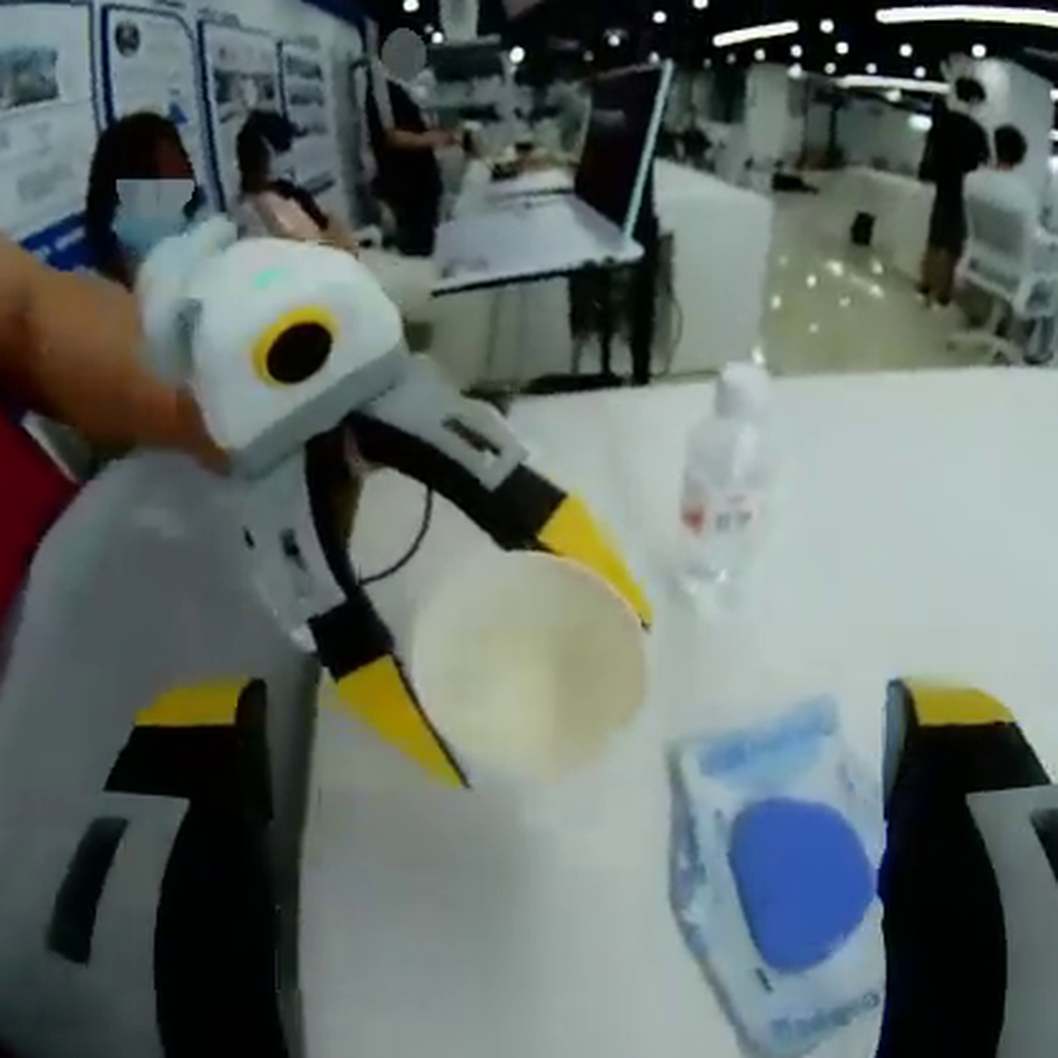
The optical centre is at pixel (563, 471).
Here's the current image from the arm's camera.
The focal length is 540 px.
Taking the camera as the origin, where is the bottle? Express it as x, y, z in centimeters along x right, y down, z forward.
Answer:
(9.4, 0.6, 31.9)
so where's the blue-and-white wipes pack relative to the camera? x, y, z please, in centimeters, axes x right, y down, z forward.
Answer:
(11.5, 20.5, 23.5)
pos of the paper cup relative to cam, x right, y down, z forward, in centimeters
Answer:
(-1.3, 5.6, 15.3)
